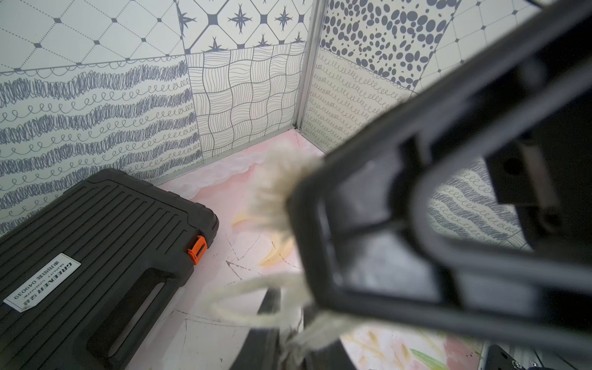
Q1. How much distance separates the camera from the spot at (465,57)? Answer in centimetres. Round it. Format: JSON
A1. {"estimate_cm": 42}

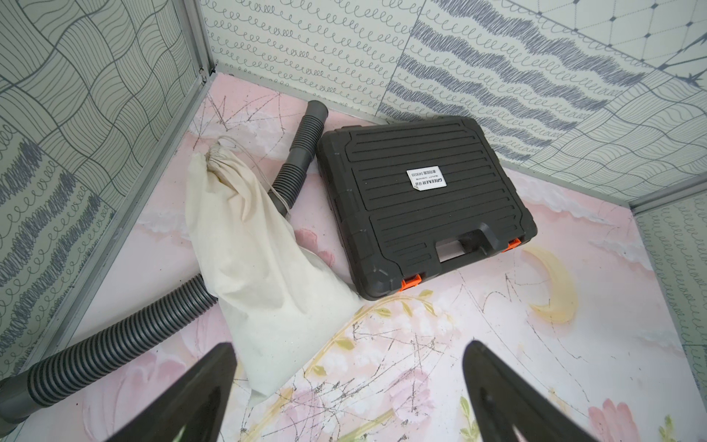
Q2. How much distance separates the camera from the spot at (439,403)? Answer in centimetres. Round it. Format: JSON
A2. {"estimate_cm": 38}

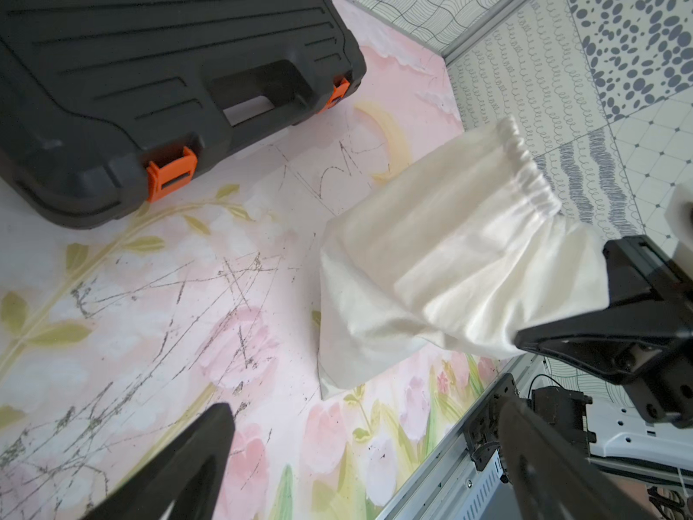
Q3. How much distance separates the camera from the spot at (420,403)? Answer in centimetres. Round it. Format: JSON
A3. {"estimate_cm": 42}

